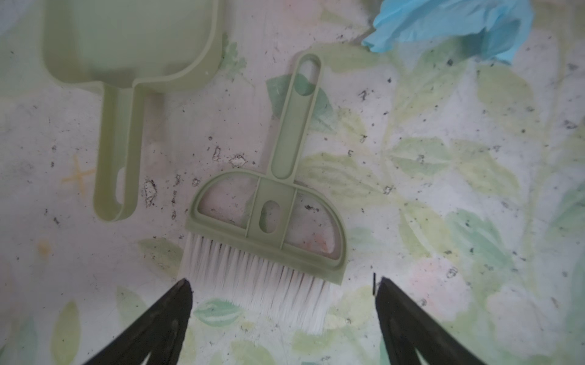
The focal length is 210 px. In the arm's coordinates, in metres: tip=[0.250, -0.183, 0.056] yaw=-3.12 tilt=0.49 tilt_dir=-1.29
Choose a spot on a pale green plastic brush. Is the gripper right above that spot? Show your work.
Pale green plastic brush: at (242, 265)
Where the gripper would land: (291, 260)
Offset right in the image ≈ -0.034 m
Offset up in the image ≈ -0.006 m
Image right, in the arm's axes = (cos(yaw), sin(yaw)) = (cos(-3.12), sin(-3.12)) = (-1.000, -0.022)
Image up, in the arm's axes = (-sin(yaw), cos(yaw)) = (0.022, -1.000)
Move = offset right * image right + offset up * image up = -0.034 * (-1.000, -0.022) + (-0.006) * (0.022, -1.000) = (0.034, 0.007) m
New position = tip + move = (0.250, -0.183) + (0.034, 0.007) = (0.284, -0.176) m
Length of the move = sqrt(0.034^2 + 0.007^2) = 0.035 m
Lined up (within 0.02 m)? 0.035 >= 0.02, so no
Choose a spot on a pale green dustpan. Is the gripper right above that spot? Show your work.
Pale green dustpan: at (125, 50)
Where the gripper would land: (291, 260)
Offset right in the image ≈ -0.119 m
Offset up in the image ≈ 0.138 m
Image right, in the arm's axes = (cos(yaw), sin(yaw)) = (cos(-3.12), sin(-3.12)) = (-1.000, -0.022)
Image up, in the arm's axes = (-sin(yaw), cos(yaw)) = (0.022, -1.000)
Move = offset right * image right + offset up * image up = -0.119 * (-1.000, -0.022) + 0.138 * (0.022, -1.000) = (0.122, -0.135) m
New position = tip + move = (0.250, -0.183) + (0.122, -0.135) = (0.372, -0.318) m
Length of the move = sqrt(0.122^2 + (-0.135)^2) = 0.182 m
Lined up (within 0.02 m)? 0.182 >= 0.02, so no
